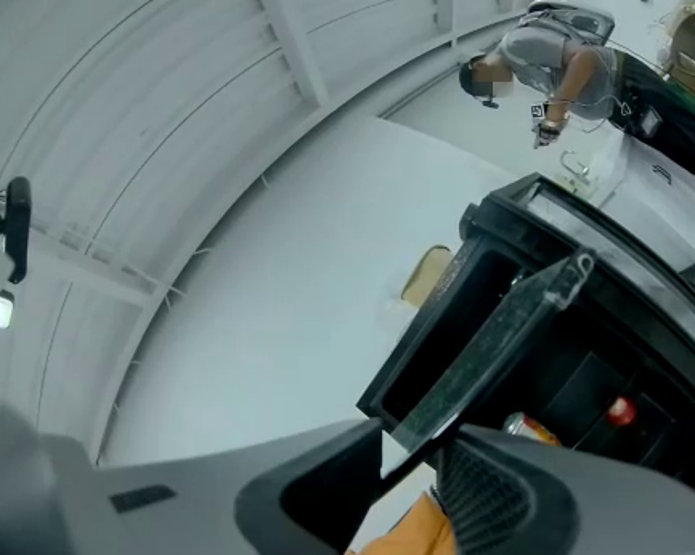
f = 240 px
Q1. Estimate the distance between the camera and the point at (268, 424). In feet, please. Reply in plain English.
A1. It's roughly 3.9 feet from the lens.

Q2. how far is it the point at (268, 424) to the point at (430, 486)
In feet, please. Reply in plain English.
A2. Somewhere around 2.9 feet.

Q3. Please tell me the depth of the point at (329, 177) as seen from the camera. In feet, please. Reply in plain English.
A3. Maybe 5.4 feet.

